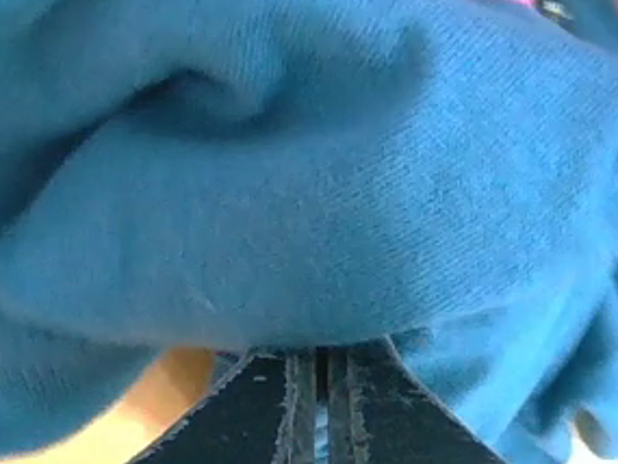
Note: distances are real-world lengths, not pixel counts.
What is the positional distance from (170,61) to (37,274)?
0.036m

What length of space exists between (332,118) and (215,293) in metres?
0.024

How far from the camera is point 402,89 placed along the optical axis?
0.103 metres

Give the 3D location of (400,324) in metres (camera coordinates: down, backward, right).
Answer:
(0.010, -0.103, 0.010)

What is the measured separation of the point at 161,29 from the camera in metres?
0.109

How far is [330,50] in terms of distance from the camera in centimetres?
10.6

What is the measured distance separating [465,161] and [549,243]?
13 millimetres

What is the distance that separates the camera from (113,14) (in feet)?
0.367

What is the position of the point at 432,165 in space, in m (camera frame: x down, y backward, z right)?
(-0.007, -0.098, 0.013)

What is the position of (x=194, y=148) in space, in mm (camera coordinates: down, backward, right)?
(-10, -114, -14)

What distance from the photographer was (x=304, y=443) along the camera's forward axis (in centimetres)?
8.7

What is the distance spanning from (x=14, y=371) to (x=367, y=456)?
0.254 ft

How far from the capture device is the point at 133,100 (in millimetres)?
122

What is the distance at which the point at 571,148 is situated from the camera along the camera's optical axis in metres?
0.103

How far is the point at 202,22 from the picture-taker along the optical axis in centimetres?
10.7

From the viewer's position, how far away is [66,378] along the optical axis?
0.141 meters
